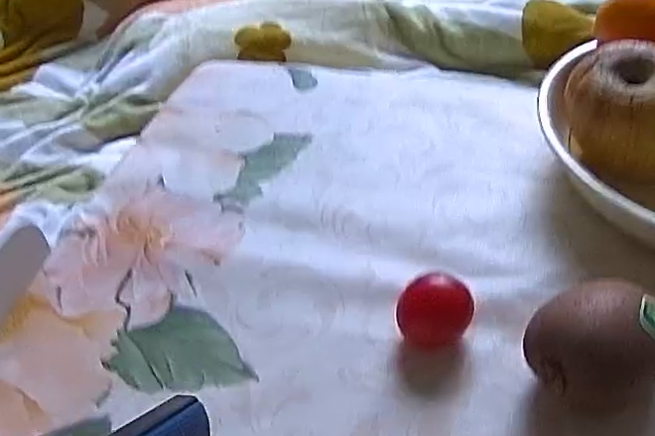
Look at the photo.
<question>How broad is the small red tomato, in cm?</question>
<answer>3 cm</answer>
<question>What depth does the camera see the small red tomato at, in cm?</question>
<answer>29 cm</answer>
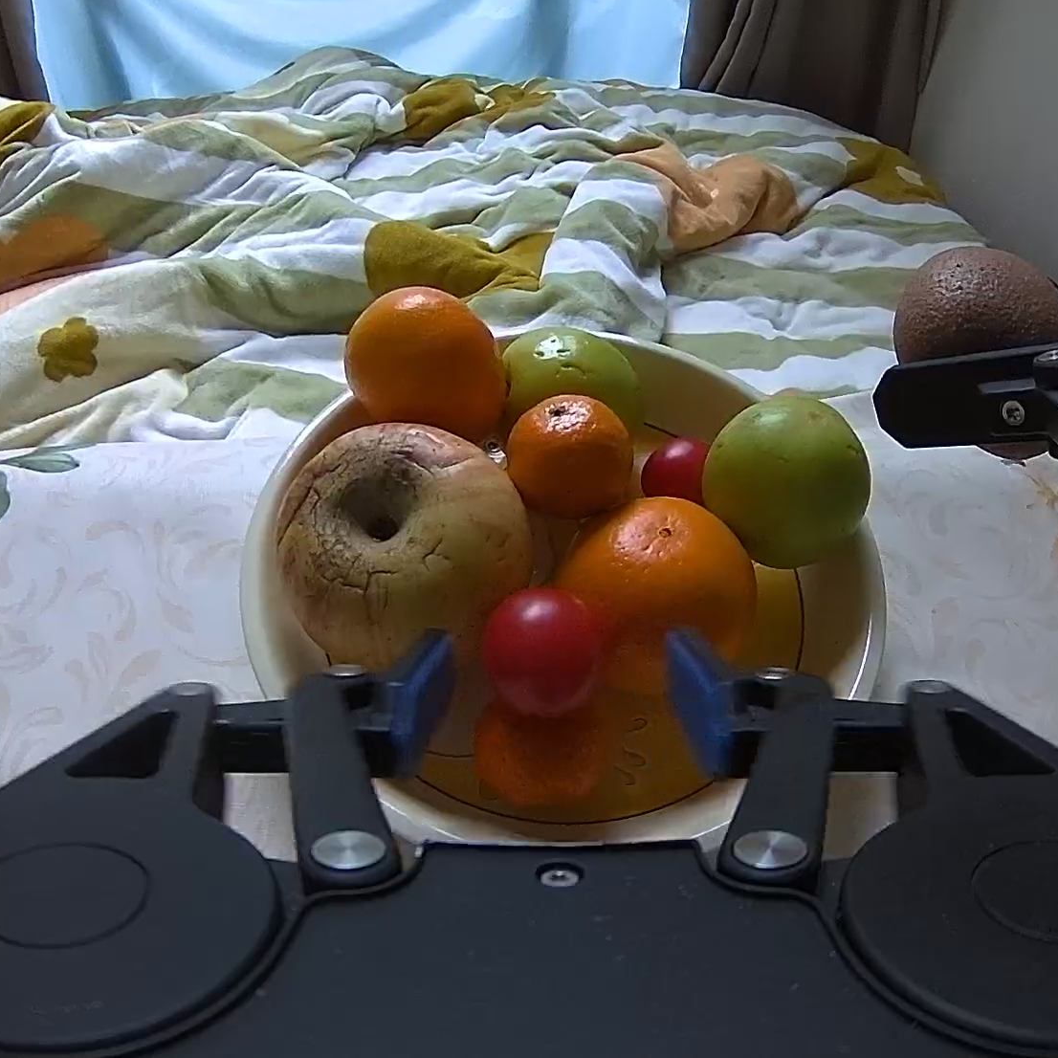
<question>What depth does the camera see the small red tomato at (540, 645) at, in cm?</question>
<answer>16 cm</answer>
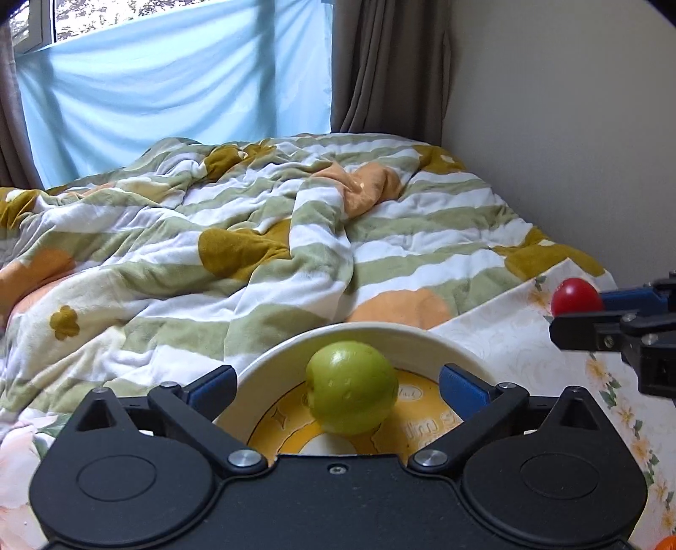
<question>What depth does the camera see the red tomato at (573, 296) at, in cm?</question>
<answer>12 cm</answer>
